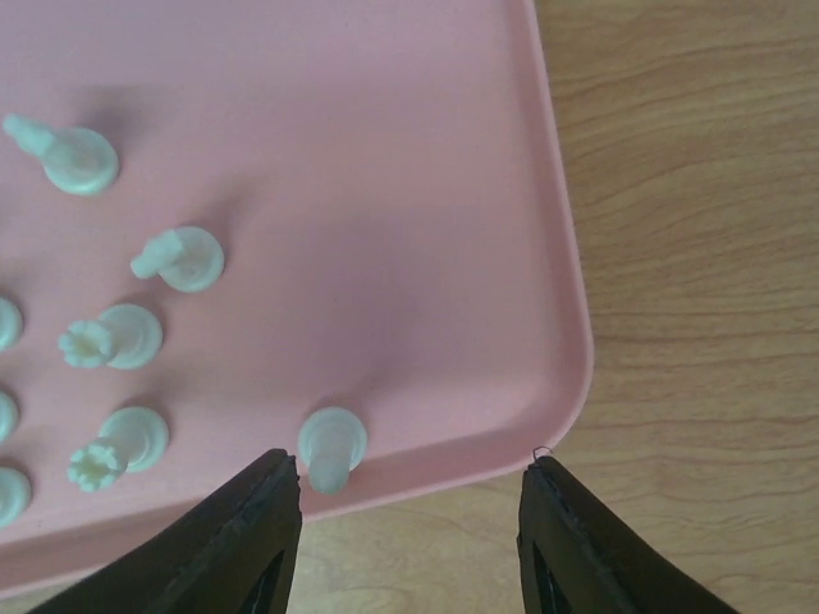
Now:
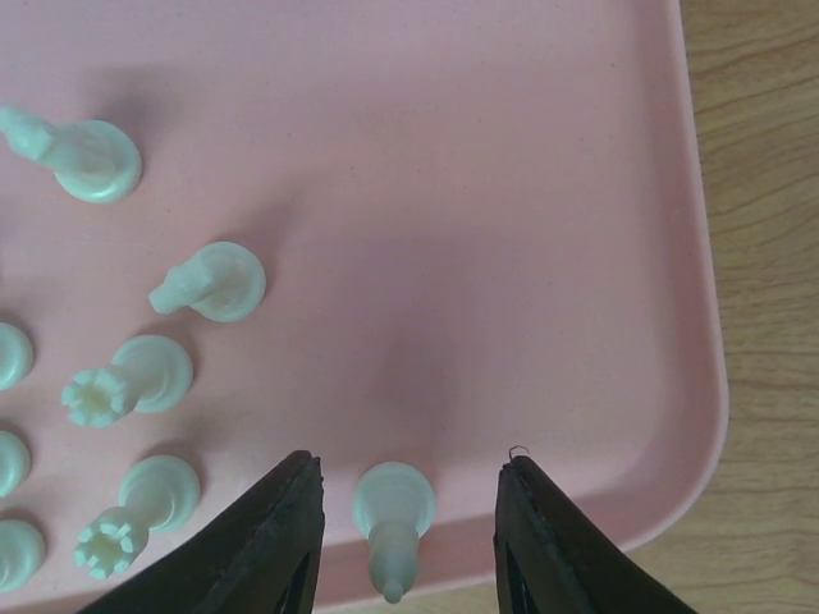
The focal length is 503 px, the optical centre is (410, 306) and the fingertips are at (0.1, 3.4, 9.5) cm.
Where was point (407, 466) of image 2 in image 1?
[344, 410]
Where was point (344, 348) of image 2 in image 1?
[291, 313]
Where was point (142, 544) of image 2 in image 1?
[124, 465]
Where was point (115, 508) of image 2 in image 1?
[100, 438]
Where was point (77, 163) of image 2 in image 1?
[72, 159]
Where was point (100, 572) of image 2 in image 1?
[89, 486]
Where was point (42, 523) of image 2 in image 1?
[28, 470]
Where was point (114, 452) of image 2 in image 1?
[93, 405]
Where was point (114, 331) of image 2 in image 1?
[94, 303]
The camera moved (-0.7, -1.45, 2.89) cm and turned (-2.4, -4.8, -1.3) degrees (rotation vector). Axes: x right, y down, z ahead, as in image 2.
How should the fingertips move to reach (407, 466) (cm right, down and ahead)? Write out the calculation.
In image 1: (344, 410)
Lens distortion: small
With the camera's turn undone = (344, 410) rotated by (2.4, 4.8, 1.3) degrees = (385, 386)
Shift in y = 386 - 466 = -80 px
Pixels from centre = 386 - 306 = 80 px
Depth = (focal length × move down - pixels from centre × move ahead) / shift = (503 × (-1.45) - 80 × 2.89) / (-80) = (-729.35 - 231.2) / (-80) = -960.55 / (-80) = 12.0 cm
Right of the camera = (x - centre x) × depth / focal length = (407 - 410) × 12.0 / 503 = -0.1 cm
Down from the camera = (y - centre y) × depth / focal length = (466 - 306) × 12.0 / 503 = 3.8 cm
Offset = (right, down, depth) - fingertips = (-0.1, 3.8, 12.0) - (0.1, 3.4, 9.5) = (-0.2, 0.4, 2.5) cm
Between the fingers? no
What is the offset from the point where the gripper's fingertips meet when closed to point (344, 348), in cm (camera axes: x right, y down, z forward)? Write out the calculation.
In image 1: (291, 313)
Lens distortion: small
With the camera's turn undone = (291, 313) rotated by (2.4, 4.8, 1.3) degrees = (335, 290)
Shift in y = 290 - 348 = -58 px
Pixels from centre = 290 - 306 = -16 px
Depth = (focal length × move down - pixels from centre × move ahead) / shift = (503 × (-1.45) - (-16) × 2.89) / (-58) = (-729.35 - (-46.24)) / (-58) = -683.11 / (-58) = 11.8 cm
Right of the camera = (x - centre x) × depth / focal length = (344 - 410) × 11.8 / 503 = -1.5 cm
Down from the camera = (y - centre y) × depth / focal length = (348 - 306) × 11.8 / 503 = 1.0 cm
Offset = (right, down, depth) - fingertips = (-1.5, 1.0, 11.8) - (0.1, 3.4, 9.5) = (-1.6, -2.4, 2.3) cm
Between the fingers? no
